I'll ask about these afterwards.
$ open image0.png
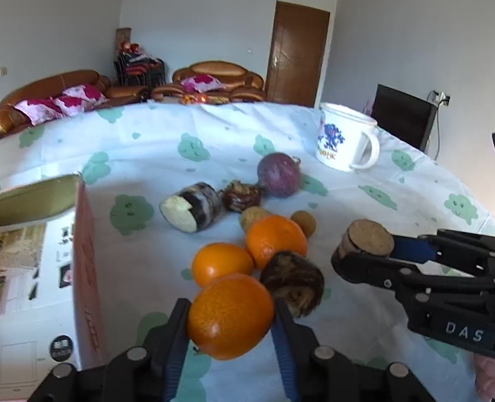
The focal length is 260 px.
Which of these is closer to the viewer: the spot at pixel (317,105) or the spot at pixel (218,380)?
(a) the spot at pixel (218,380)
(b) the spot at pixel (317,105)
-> a
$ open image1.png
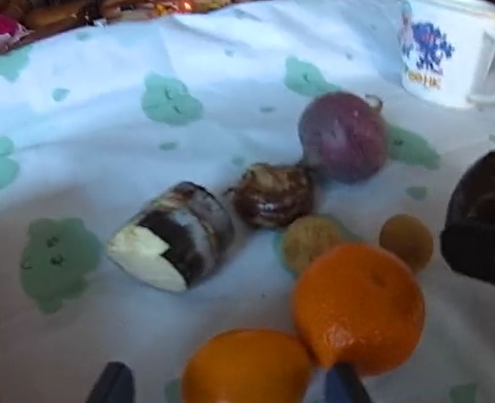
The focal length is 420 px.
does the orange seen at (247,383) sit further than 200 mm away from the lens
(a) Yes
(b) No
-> b
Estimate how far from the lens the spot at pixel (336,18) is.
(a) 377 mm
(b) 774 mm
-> a
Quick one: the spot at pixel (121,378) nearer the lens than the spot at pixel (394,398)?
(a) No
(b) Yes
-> b
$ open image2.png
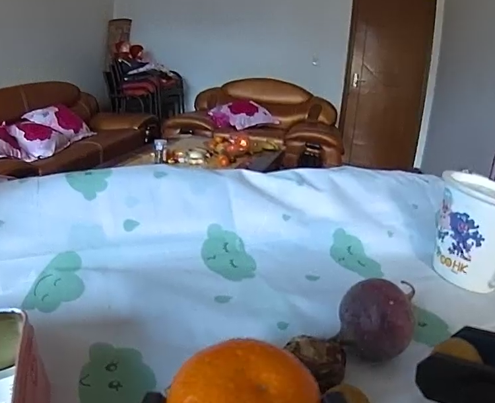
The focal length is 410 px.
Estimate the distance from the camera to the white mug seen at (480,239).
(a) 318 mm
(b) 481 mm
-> a
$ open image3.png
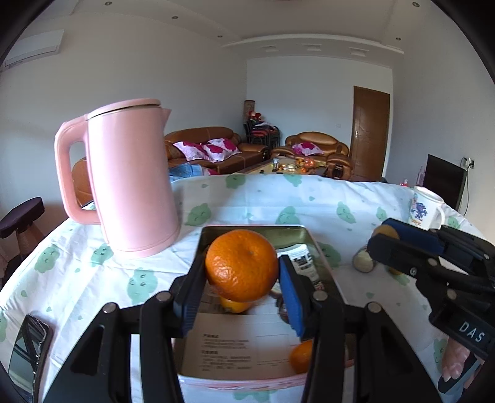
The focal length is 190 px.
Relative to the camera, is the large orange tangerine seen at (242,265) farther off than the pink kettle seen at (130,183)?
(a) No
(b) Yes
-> a
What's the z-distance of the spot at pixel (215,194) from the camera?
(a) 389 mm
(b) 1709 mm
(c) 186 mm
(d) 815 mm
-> a
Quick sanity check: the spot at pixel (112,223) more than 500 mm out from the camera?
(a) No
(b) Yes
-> a
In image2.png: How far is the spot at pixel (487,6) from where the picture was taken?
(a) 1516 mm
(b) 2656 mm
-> b
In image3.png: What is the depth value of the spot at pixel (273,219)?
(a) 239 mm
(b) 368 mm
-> b
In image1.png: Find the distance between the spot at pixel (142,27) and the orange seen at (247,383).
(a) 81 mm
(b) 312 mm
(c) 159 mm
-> b
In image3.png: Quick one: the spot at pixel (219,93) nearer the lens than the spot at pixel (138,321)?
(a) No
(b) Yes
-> a
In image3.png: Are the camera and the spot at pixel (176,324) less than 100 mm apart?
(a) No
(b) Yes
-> b
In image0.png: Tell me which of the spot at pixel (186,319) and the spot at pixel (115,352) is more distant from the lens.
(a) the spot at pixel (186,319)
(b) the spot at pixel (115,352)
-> b
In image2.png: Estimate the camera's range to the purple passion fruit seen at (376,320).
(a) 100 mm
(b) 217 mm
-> b
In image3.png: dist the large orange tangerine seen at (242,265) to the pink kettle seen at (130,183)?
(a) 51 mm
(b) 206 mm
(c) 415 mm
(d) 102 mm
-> b
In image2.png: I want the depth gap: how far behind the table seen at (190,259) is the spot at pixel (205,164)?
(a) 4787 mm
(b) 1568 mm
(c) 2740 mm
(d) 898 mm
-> b
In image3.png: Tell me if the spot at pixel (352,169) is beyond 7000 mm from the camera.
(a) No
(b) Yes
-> a
